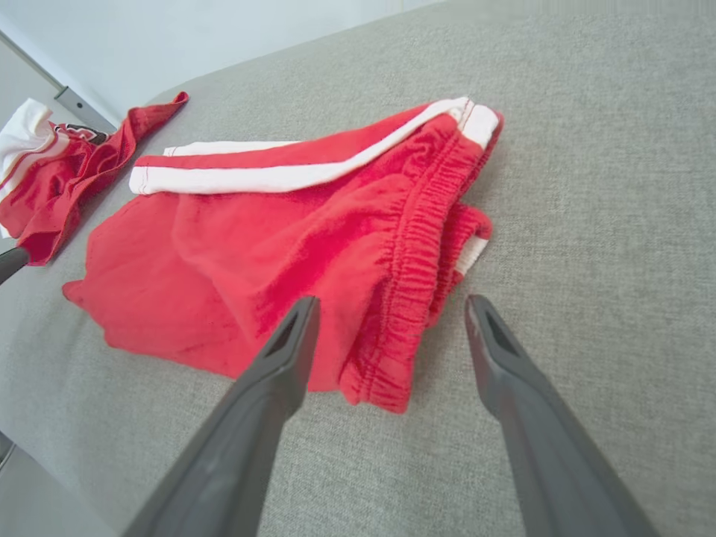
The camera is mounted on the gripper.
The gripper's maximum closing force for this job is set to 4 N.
[request] What's the camera's distance to the gathered waistband seen at <403, 262>? Round it. Don't use digits.
[reply] thirteen centimetres
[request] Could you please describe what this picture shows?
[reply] A pair of dark gripper fingers is positioned over a crumpled red garment with white stripes on a grey surface, with another red and white piece of fabric at the left edge.
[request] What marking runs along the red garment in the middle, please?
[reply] A white stripe runs along it.
[request] Point <656, 389> or point <239, 129>: which one is farther away from the camera?
[reply] point <239, 129>
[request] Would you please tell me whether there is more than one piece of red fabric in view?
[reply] Yes, there is more than one piece of red fabric in view.
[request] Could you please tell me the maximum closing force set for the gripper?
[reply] The maximum closing force is set to 4 N.
